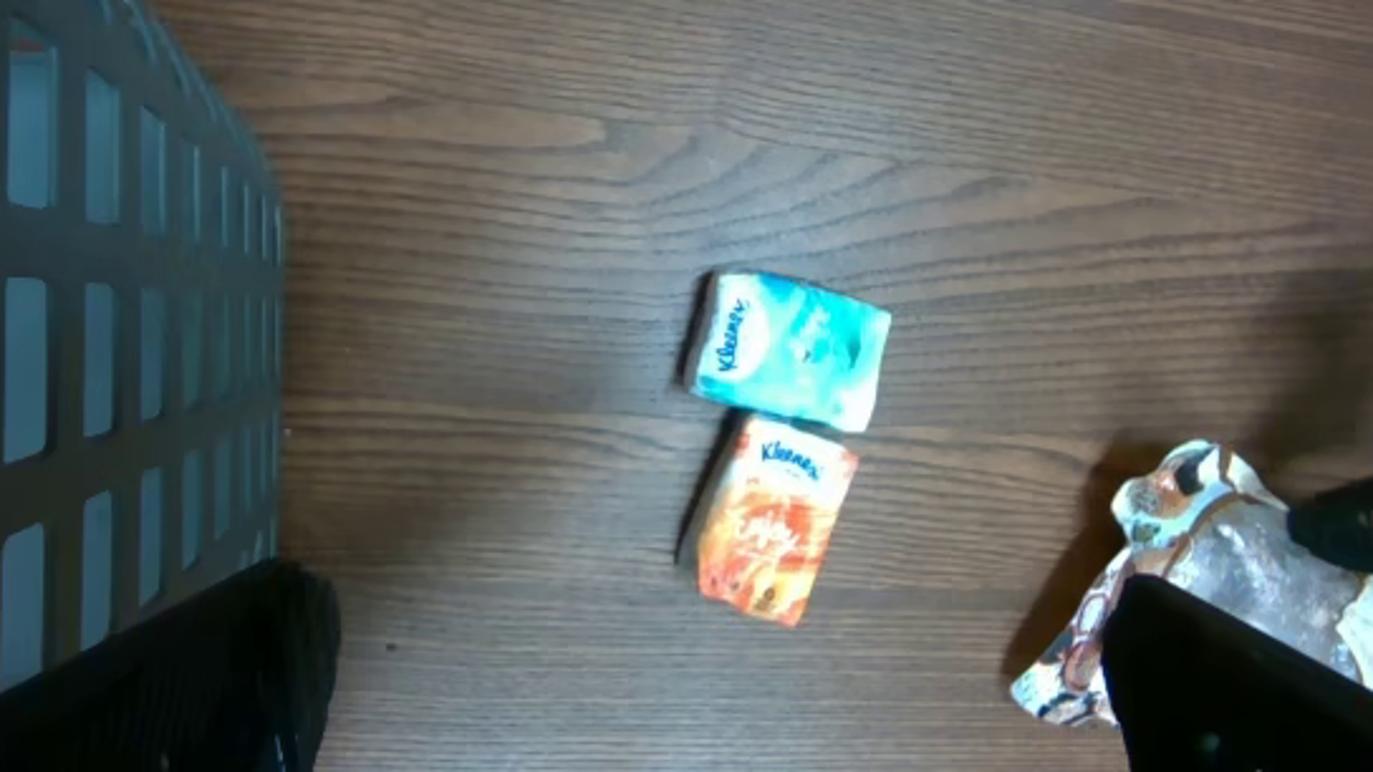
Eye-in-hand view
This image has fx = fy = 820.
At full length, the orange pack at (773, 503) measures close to 75 millimeters.
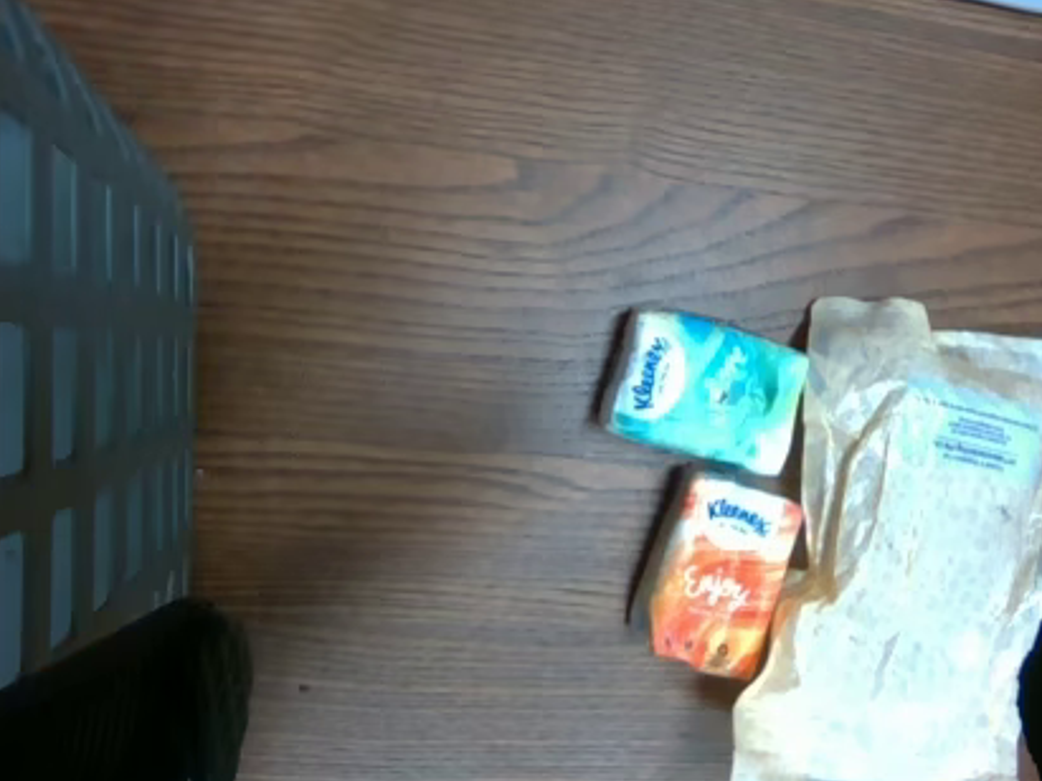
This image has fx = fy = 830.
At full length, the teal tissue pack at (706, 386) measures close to 76 millimeters.
